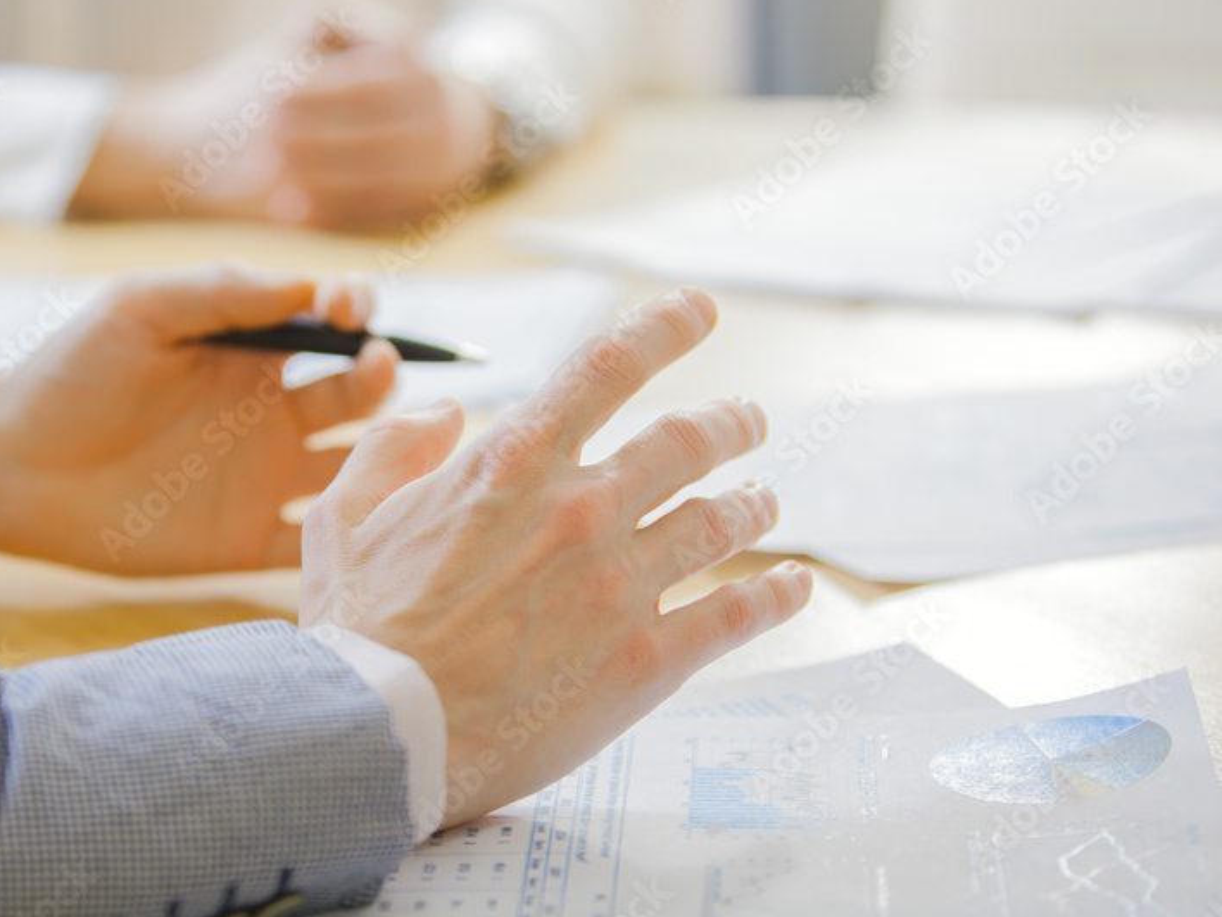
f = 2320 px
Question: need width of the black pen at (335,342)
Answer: 1.3 centimetres

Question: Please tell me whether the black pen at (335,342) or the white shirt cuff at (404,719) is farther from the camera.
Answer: the black pen

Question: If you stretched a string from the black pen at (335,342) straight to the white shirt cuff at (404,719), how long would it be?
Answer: 28.3 centimetres

